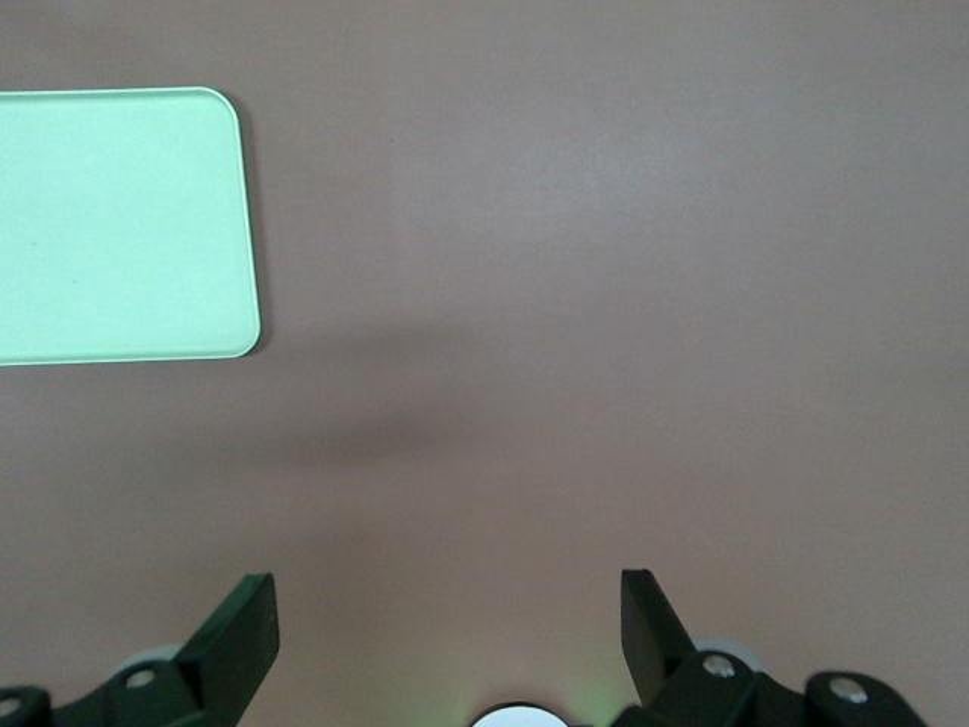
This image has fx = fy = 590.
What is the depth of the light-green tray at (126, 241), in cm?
58.6
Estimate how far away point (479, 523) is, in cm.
66.3
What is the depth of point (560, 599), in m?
0.683
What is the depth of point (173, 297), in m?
0.605
